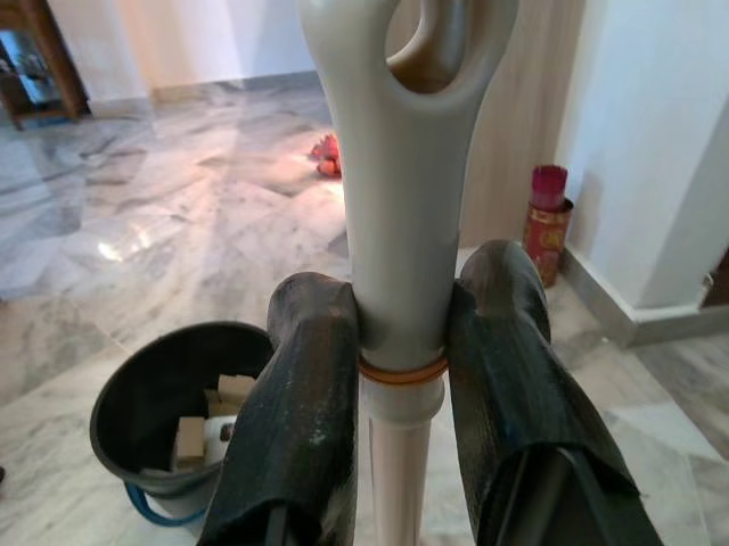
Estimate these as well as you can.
The distance between the lens and the broom handle at (400, 172) is 70 millimetres.
Looking through the camera, pixel (704, 494) is about 799 millimetres away.
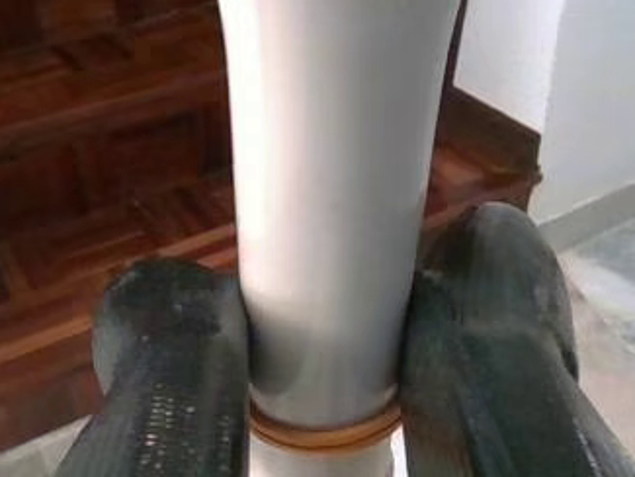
The distance between the lens and pixel (313, 202) is 79 millimetres.
Looking through the camera, the broom handle at (319, 180) is about 77 millimetres away.
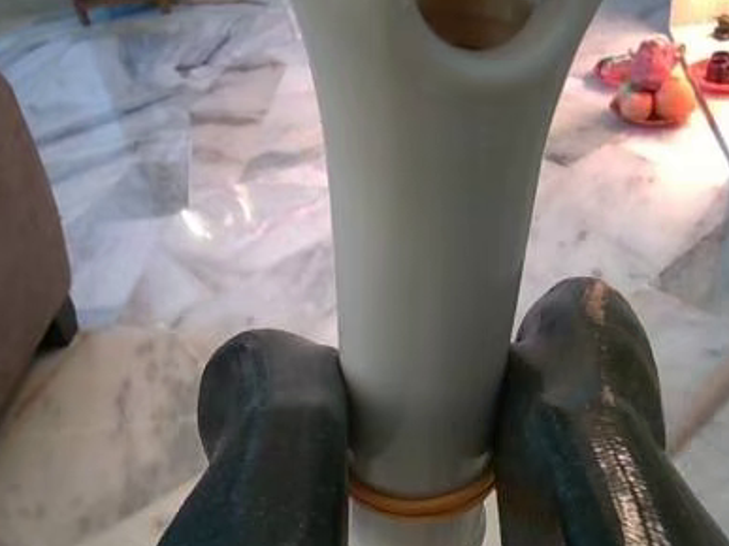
The distance between the lens and the cream broom handle at (437, 256) is 75 millimetres.
Looking through the camera, pixel (260, 458) is about 69 millimetres away.
